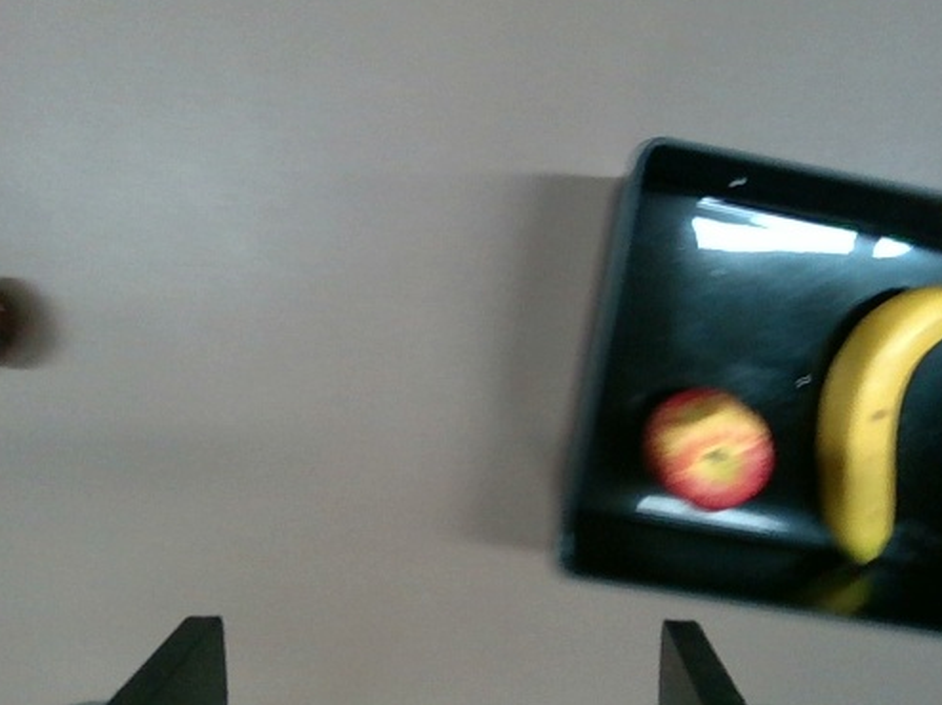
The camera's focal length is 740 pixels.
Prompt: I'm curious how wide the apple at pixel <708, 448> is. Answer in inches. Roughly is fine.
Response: ~3 inches

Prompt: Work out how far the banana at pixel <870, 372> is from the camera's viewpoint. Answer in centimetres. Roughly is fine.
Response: ~45 centimetres

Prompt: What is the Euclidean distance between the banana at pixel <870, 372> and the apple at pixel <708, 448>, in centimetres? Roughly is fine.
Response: ~12 centimetres

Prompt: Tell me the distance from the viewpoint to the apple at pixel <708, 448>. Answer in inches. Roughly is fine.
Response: ~17 inches

